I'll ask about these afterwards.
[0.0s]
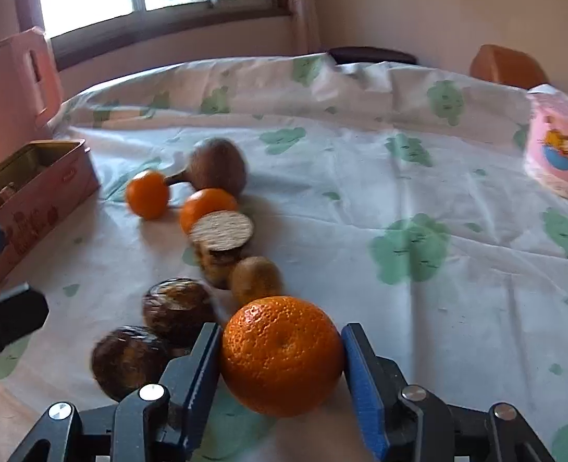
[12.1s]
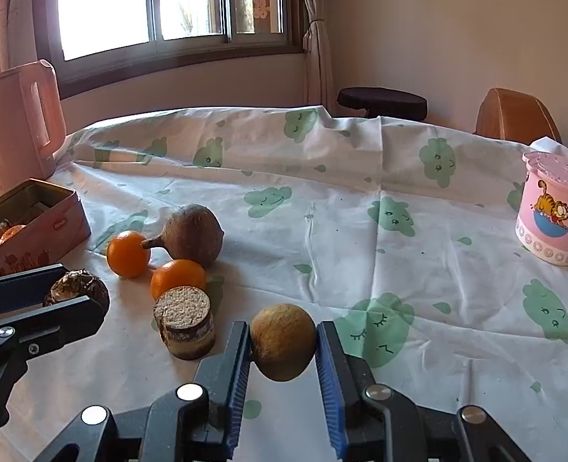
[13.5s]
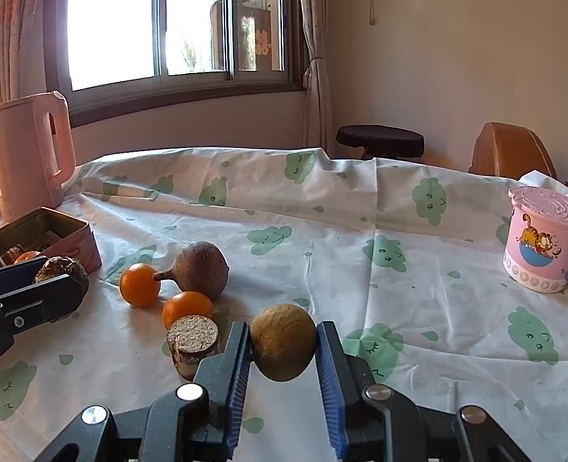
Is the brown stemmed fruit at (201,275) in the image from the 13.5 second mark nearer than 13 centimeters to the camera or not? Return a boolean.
False
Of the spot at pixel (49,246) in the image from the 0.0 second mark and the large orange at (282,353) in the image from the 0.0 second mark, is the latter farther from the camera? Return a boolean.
False
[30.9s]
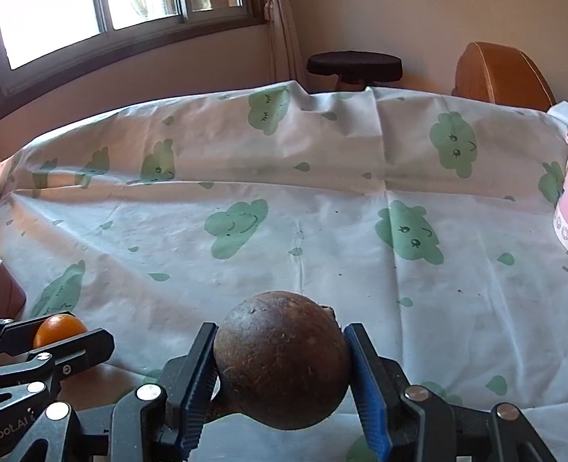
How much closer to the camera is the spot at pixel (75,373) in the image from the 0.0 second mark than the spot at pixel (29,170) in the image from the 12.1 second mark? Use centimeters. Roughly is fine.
28
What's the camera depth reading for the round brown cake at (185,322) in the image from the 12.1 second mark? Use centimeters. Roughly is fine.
16
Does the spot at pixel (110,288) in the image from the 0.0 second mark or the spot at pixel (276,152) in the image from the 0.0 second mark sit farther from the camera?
spot at pixel (276,152) in the image from the 0.0 second mark
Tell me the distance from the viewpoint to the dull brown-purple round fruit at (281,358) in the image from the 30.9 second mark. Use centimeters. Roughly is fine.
8
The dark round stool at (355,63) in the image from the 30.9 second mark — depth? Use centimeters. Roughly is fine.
163
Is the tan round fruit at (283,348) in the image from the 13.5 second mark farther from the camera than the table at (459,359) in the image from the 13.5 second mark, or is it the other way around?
table
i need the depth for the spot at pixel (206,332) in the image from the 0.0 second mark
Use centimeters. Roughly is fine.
11
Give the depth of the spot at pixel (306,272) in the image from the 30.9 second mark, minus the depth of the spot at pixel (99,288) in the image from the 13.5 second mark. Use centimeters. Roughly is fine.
-7
